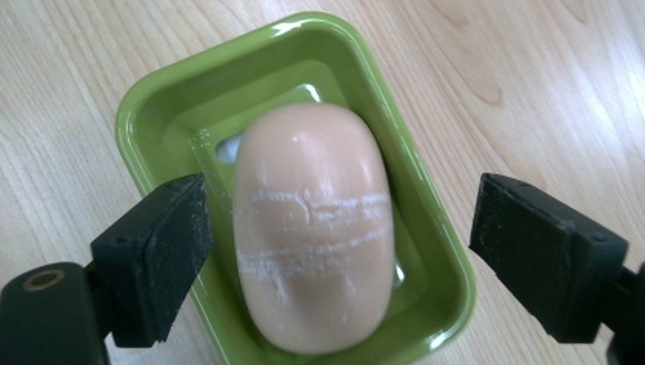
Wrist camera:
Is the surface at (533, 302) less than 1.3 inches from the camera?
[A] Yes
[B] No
[B] No
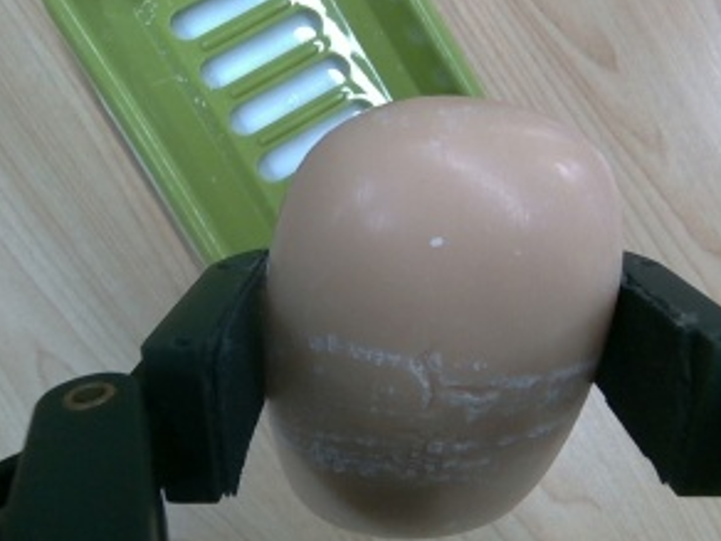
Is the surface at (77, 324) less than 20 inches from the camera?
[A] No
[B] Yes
[B] Yes
